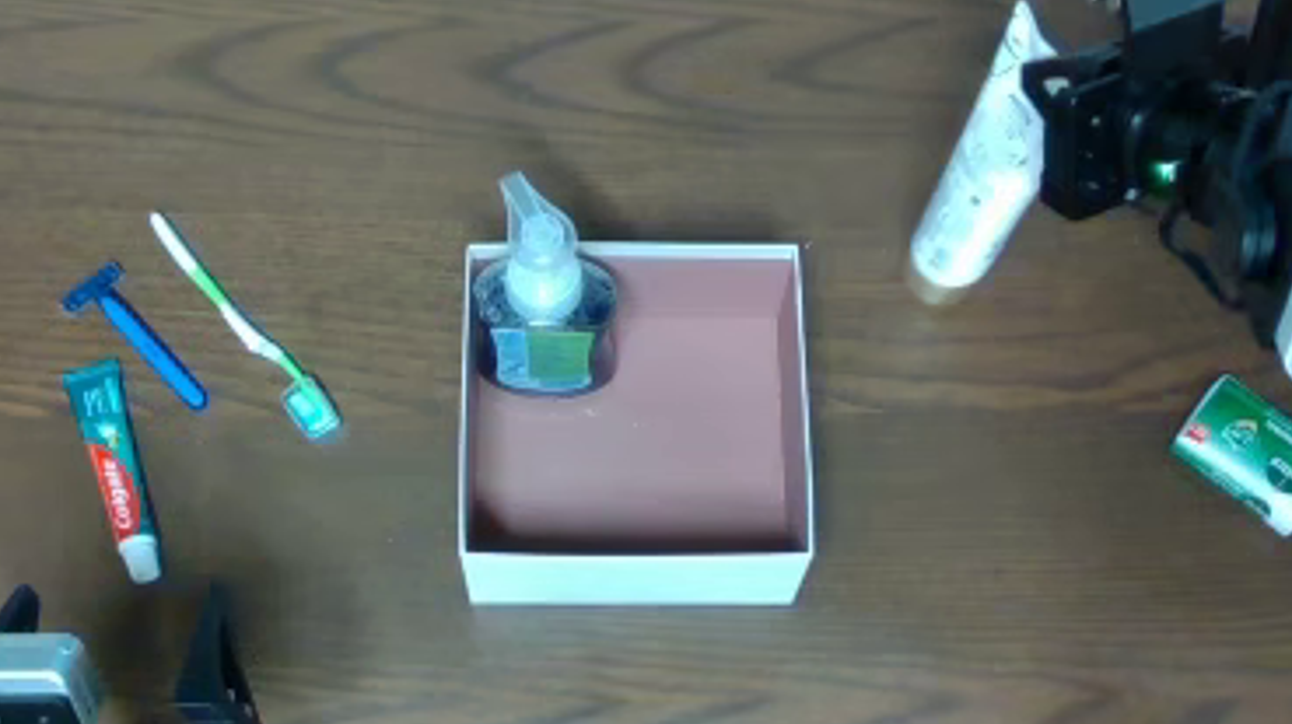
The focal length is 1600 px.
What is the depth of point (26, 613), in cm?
76.3
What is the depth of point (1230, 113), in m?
0.710
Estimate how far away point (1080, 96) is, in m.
0.729
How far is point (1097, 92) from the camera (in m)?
0.732
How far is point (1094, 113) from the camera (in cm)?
73.7
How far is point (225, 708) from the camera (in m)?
0.694
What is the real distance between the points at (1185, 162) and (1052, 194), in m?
0.067
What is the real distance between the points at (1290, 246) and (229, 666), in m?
0.484
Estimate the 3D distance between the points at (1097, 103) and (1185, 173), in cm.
5.5
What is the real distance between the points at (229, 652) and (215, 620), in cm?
2.5
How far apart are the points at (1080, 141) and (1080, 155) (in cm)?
0.7
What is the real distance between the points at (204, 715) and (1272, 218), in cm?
48.1
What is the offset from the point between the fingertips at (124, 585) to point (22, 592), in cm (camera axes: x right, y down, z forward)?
-4.7, 0.3, -0.4
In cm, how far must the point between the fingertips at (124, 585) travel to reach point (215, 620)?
6.1
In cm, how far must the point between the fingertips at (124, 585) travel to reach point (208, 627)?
6.2
